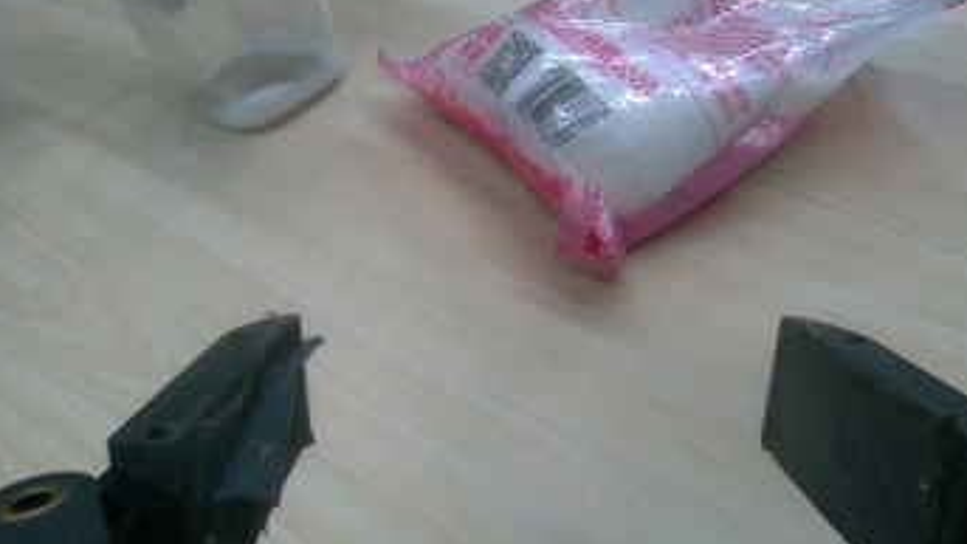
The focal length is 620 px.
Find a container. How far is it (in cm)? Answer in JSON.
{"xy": [232, 23], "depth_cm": 25.1}
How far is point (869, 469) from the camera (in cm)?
7.6
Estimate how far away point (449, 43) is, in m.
0.244
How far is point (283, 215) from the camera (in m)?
0.242
